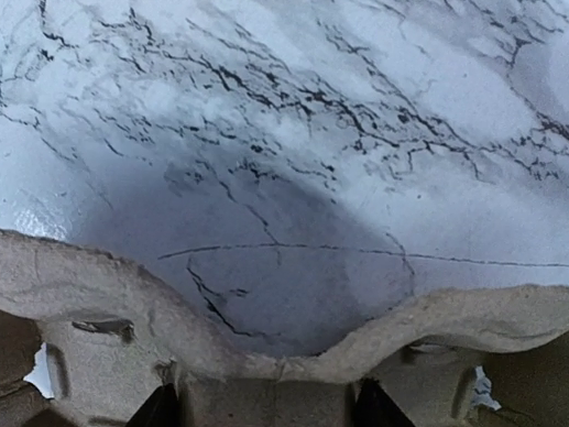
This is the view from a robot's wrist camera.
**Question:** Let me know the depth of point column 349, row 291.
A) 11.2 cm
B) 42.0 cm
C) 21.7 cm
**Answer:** A)

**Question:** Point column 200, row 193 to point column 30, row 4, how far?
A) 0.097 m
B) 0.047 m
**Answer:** A)

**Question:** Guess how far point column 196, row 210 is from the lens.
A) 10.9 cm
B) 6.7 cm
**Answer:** A)

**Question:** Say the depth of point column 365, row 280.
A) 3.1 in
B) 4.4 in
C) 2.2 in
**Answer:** B)

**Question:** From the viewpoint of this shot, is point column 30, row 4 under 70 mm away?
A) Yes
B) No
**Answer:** B)

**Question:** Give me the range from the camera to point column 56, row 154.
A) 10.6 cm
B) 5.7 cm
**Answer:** A)

